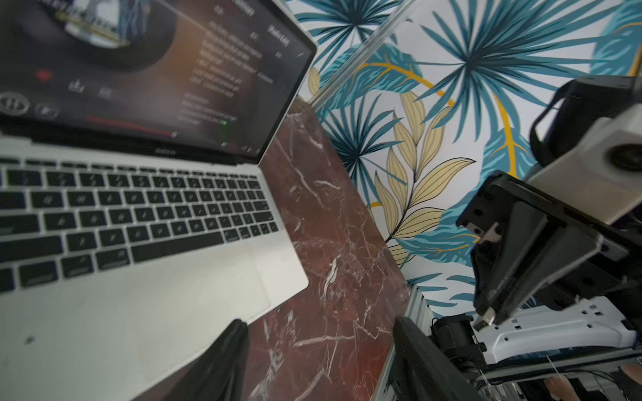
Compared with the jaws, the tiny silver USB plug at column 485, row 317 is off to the right.
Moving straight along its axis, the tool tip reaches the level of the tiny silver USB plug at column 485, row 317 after 3.3 centimetres.
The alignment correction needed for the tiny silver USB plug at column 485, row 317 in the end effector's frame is 10.4 centimetres to the right and 3.8 centimetres down.
